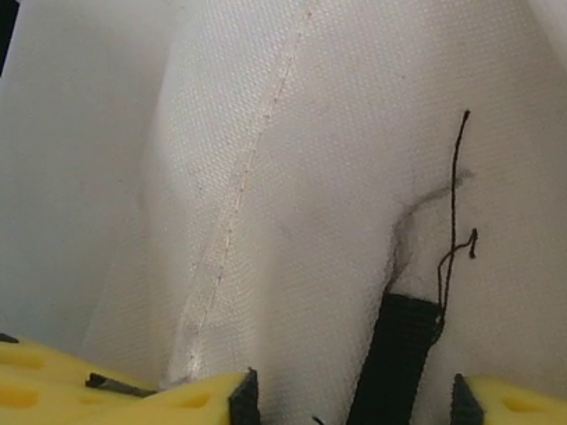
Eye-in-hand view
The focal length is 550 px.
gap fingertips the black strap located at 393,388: 0.8 cm
